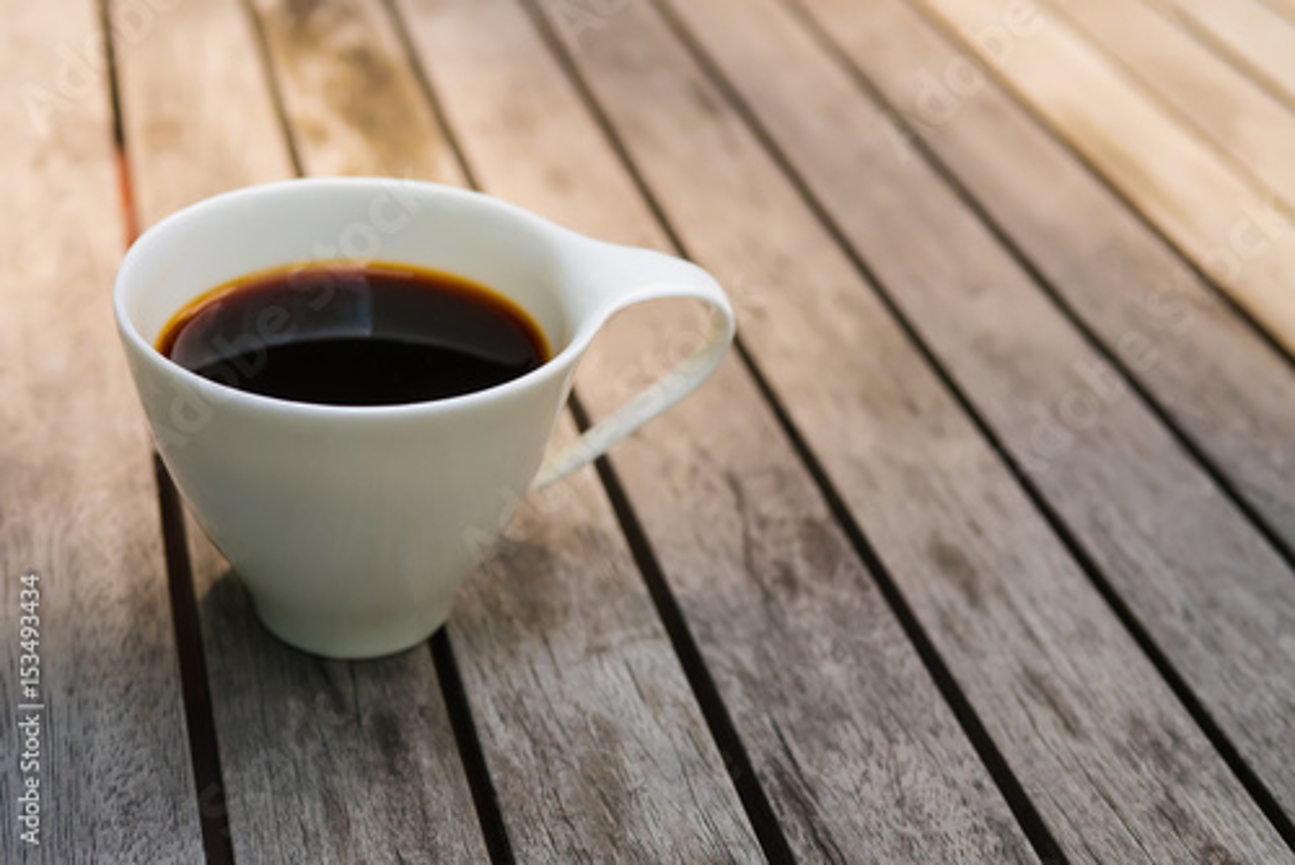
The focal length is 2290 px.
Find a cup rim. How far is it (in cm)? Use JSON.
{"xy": [340, 410], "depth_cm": 38.7}
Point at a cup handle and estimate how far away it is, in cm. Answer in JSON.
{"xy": [669, 384], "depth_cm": 44.9}
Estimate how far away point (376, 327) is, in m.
0.441
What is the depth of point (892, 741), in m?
0.444
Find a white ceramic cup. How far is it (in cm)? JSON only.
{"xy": [379, 470], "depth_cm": 39.7}
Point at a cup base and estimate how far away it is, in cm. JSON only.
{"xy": [348, 633], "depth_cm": 43.9}
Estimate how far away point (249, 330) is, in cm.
43.0
